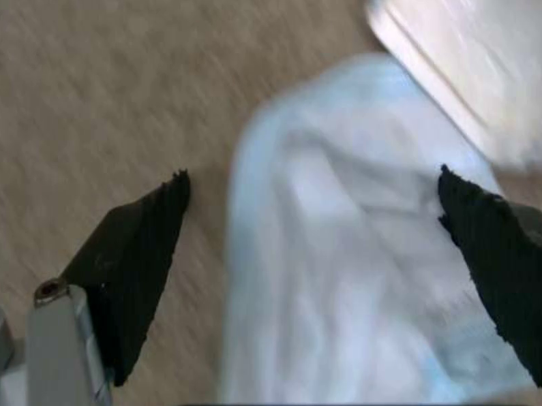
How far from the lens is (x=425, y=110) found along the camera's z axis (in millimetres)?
117

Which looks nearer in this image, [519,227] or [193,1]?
[519,227]

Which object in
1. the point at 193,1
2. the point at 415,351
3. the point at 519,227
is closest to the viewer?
the point at 519,227

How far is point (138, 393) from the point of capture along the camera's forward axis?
11.3cm

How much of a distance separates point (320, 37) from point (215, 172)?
2.19 inches

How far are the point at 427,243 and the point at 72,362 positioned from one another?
0.104m

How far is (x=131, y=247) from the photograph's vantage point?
85 mm

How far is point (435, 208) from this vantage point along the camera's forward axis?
11.6 centimetres

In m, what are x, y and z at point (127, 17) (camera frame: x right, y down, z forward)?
(-0.055, -0.054, 0.128)

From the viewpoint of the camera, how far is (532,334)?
0.082 m

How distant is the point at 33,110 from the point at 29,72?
0.011 metres

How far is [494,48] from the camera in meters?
0.112

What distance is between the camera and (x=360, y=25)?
0.411ft

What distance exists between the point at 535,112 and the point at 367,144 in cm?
5.7

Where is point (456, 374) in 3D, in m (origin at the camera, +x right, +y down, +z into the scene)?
(0.060, 0.041, 0.104)

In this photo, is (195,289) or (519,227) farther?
(195,289)

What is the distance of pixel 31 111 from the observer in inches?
4.94

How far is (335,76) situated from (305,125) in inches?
0.74

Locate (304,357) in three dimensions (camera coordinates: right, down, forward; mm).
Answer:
(11, 38, 109)

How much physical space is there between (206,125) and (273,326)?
5.9 cm

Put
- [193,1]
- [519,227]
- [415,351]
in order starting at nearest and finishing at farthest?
[519,227] → [415,351] → [193,1]

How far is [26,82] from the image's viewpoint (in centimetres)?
12.7
